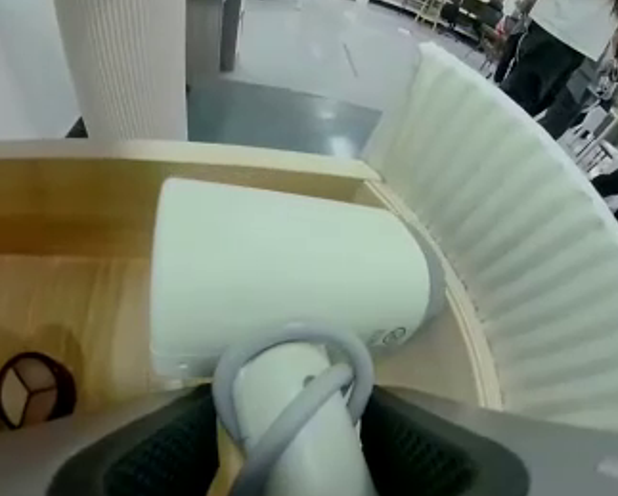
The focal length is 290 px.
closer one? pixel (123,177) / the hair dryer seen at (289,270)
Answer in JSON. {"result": "hair dryer seen at (289,270)"}
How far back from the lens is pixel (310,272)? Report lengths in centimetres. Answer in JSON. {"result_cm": 8.1}
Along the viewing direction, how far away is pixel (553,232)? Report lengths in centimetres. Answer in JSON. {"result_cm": 9.0}
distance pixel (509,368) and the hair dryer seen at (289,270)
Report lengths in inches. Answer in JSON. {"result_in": 4.2}
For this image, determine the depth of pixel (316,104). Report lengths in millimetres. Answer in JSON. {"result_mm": 1411}
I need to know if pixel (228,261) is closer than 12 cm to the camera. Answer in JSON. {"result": true}
